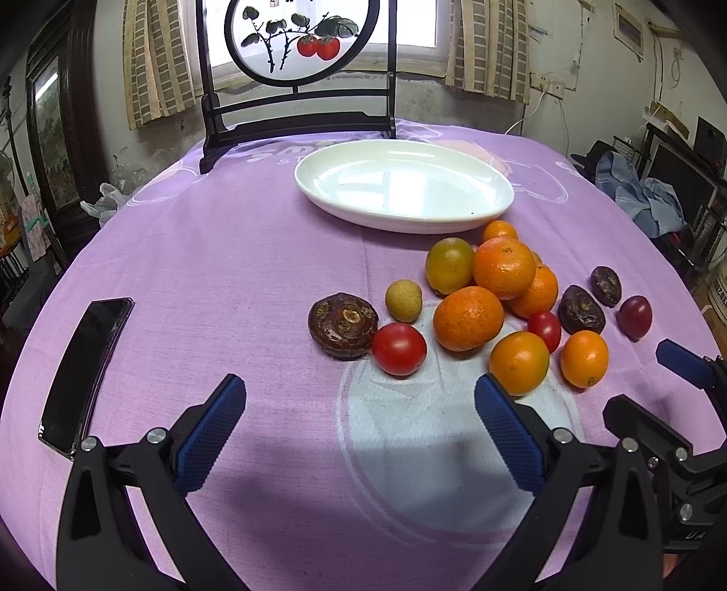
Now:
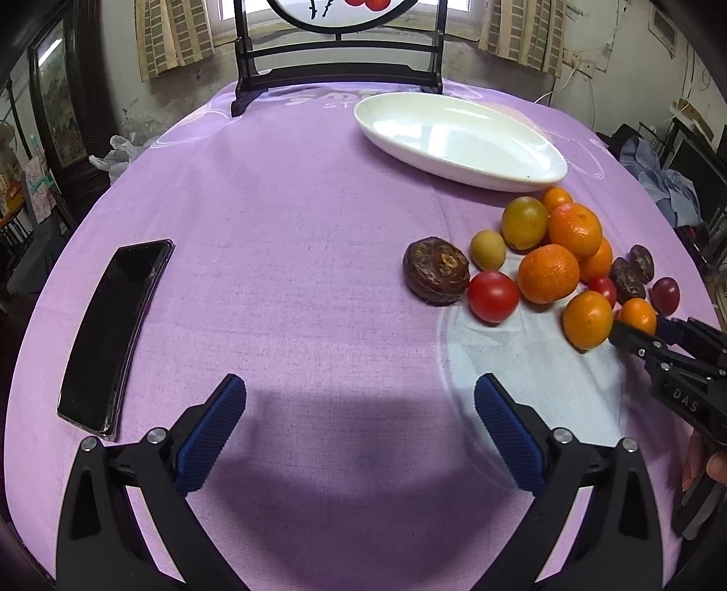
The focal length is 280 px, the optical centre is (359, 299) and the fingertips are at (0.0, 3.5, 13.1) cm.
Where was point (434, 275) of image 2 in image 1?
[332, 332]
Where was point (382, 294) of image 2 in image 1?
[293, 352]
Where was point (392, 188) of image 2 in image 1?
[321, 246]
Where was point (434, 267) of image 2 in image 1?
[332, 325]
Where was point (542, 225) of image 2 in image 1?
[466, 266]
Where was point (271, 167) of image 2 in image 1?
[219, 230]
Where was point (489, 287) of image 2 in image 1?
[391, 341]
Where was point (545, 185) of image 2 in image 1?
[486, 220]
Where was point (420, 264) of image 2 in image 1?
[320, 322]
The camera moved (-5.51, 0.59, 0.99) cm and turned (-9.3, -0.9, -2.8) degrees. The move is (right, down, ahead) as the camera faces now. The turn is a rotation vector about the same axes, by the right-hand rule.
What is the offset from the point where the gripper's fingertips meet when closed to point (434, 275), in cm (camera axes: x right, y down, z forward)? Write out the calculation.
Match in image 1: (332, 332)
Lens distortion: small
Without the rotation = (332, 332) rotated by (9.3, 0.9, 2.8) degrees = (336, 285)
Shift in x = 336 - 434 = -98 px
Pixels from centre = 336 - 359 = -23 px
Depth = (focal length * move right - pixels from centre * move ahead) / shift = (280 * (-5.51) - (-23) * 0.99) / (-98) = (-1542.8 - (-22.77)) / (-98) = -1520.03 / (-98) = 15.5 cm
Right of the camera ~ 4.3 cm
Down from the camera ~ -1.4 cm
Offset = (right, down, depth) - fingertips = (4.3, -1.4, 15.5) - (0.0, 3.5, 13.1) = (4.3, -4.9, 2.4) cm
Between the fingers? no
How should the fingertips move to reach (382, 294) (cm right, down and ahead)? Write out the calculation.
Match in image 1: (293, 352)
Lens distortion: small
Without the rotation = (293, 352) rotated by (9.3, 0.9, 2.8) degrees = (297, 303)
Shift in x = 297 - 382 = -85 px
Pixels from centre = 297 - 359 = -62 px
Depth = (focal length * move right - pixels from centre * move ahead) / shift = (280 * (-5.51) - (-62) * 0.99) / (-85) = (-1542.8 - (-61.38)) / (-85) = -1481.42 / (-85) = 17.4 cm
Right of the camera = (x - centre x) * depth / focal length = (382 - 359) * 17.4 / 280 = 1.4 cm
Down from the camera = (y - centre y) * depth / focal length = (294 - 299) * 17.4 / 280 = -0.3 cm
Offset = (right, down, depth) - fingertips = (1.4, -0.3, 17.4) - (0.0, 3.5, 13.1) = (1.4, -3.8, 4.3) cm
Between the fingers? no
